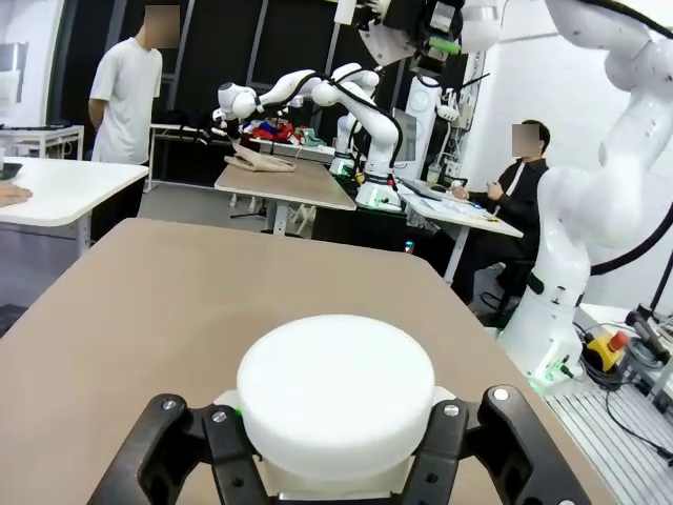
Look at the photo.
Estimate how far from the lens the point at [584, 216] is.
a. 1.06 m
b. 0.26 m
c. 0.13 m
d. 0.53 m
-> d.
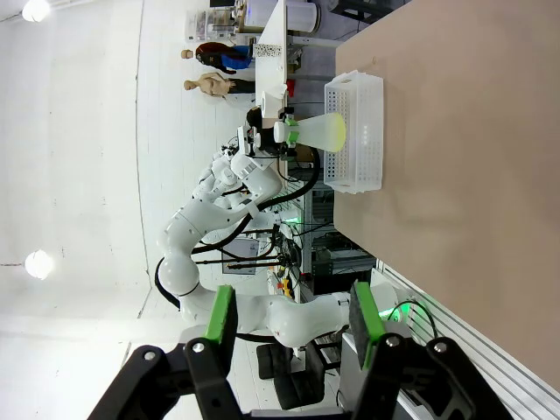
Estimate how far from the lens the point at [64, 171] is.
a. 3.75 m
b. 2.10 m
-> a.
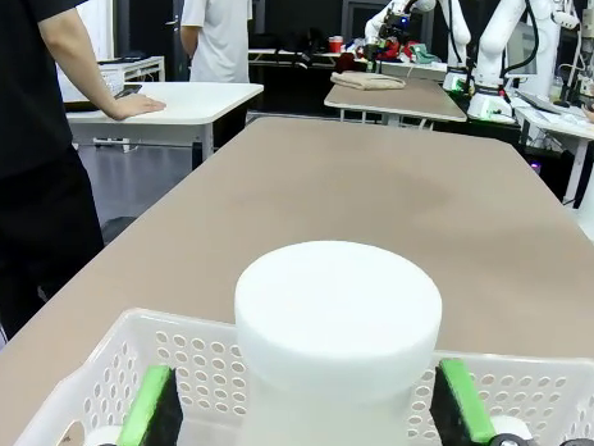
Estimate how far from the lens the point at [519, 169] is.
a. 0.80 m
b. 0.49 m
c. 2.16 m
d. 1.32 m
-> a.
